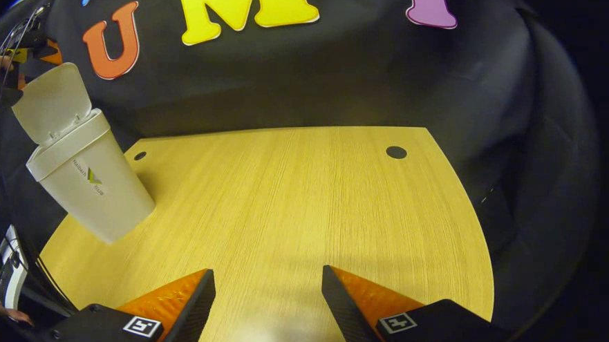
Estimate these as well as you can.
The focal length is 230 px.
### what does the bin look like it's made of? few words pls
Looks like plastic

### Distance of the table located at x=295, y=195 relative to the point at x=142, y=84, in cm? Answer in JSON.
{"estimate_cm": 60.8}

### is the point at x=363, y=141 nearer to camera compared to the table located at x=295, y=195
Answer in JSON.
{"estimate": false}

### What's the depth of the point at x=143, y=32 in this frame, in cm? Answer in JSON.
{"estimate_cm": 39.0}

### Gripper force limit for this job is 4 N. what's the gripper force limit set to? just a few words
4 N

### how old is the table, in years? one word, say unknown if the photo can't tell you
Unknown

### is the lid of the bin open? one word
Yes

